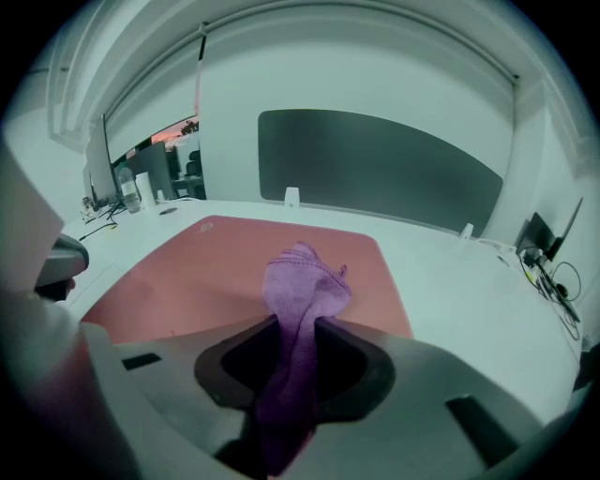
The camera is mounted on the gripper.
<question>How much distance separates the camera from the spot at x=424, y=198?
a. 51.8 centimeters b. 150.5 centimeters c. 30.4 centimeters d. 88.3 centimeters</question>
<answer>c</answer>
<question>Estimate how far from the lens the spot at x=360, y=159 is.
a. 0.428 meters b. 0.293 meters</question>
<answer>b</answer>
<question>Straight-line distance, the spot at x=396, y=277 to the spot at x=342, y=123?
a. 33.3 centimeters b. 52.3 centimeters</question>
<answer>a</answer>
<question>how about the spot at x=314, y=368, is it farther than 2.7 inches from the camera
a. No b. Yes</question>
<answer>b</answer>
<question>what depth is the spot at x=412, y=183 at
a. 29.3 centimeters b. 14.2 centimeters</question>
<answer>a</answer>
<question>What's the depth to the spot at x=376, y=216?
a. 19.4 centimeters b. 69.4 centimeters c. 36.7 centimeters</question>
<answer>c</answer>
